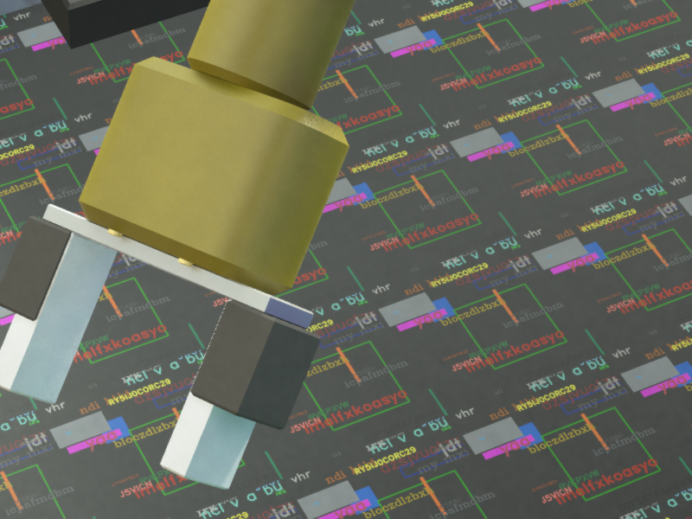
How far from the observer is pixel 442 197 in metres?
2.35

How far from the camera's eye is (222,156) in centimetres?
79.1

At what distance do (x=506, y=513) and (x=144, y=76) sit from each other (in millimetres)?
1330

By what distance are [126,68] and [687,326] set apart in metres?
0.63

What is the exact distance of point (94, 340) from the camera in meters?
2.22

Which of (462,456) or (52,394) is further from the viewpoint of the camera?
(462,456)

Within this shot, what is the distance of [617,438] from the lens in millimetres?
2161

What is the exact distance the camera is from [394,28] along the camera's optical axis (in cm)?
250.9

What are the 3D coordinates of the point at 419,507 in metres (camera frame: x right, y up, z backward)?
(0.063, -0.214, -2.105)

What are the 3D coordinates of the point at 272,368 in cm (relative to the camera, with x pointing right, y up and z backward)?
(-2.3, -3.4, -77.6)

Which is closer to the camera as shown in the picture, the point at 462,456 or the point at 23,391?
the point at 23,391

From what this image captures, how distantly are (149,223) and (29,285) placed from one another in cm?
5.8

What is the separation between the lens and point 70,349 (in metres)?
0.85

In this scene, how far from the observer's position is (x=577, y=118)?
95.63 inches

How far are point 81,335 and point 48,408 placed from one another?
1334mm

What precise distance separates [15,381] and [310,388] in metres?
1.36

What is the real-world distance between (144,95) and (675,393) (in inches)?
56.63

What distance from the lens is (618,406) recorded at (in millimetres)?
2186

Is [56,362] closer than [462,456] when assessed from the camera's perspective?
Yes

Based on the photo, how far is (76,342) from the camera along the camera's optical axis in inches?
33.34

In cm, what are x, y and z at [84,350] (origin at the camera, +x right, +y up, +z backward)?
(-23.7, -8.3, -221.2)
